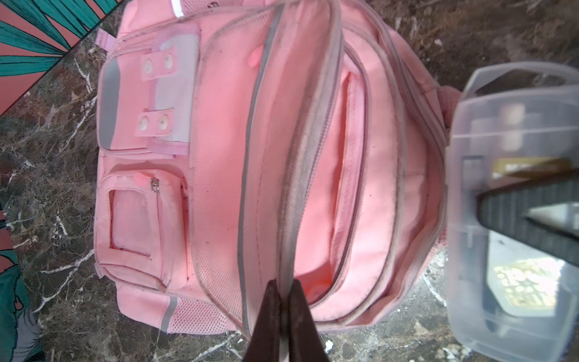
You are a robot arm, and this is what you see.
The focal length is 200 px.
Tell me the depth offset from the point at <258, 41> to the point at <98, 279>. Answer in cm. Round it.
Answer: 16 centimetres
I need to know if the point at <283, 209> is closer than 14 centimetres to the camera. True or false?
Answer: true
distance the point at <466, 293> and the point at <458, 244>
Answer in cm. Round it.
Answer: 3 centimetres
